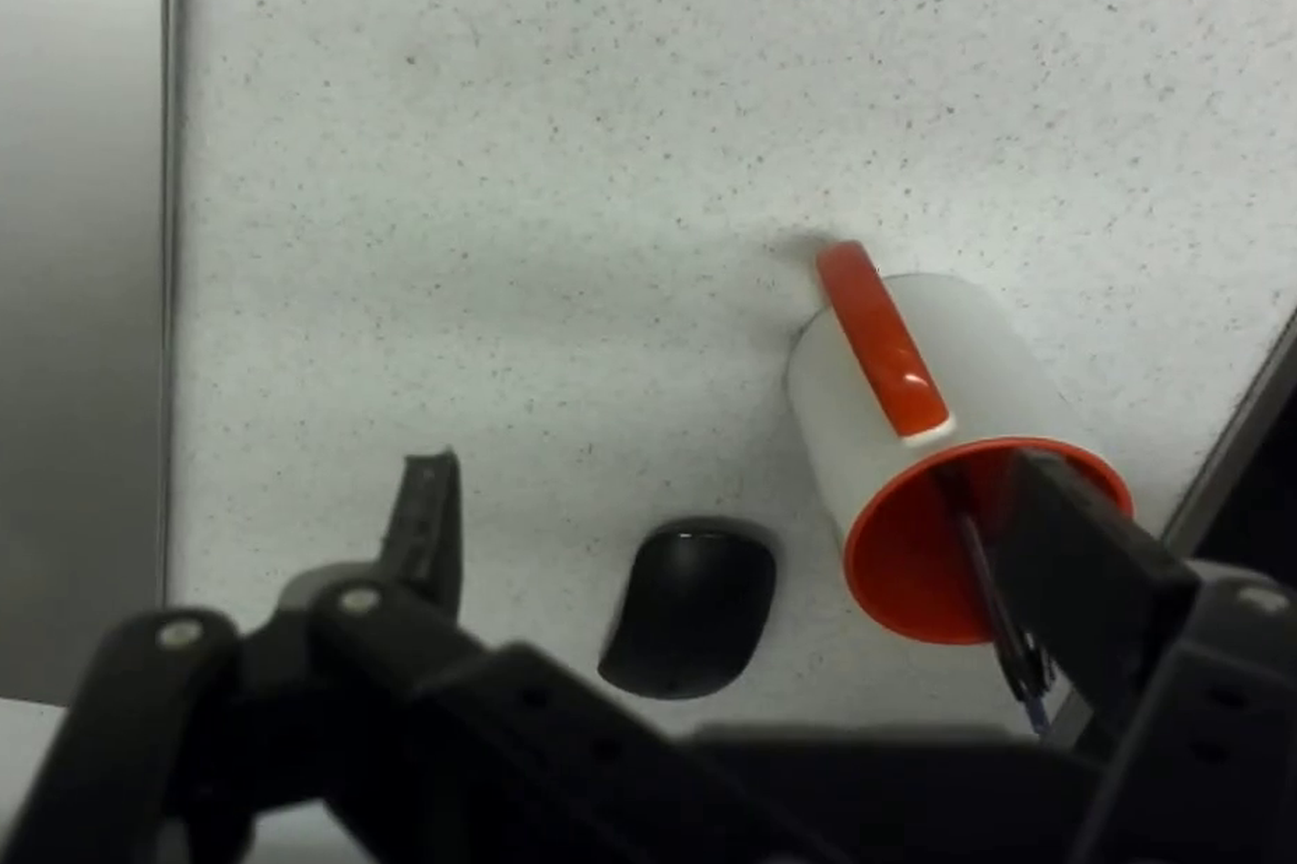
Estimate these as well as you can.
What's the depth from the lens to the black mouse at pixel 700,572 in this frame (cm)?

about 42.6 centimetres

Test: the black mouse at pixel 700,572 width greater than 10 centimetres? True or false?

false

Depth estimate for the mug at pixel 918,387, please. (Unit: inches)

about 11.6 inches

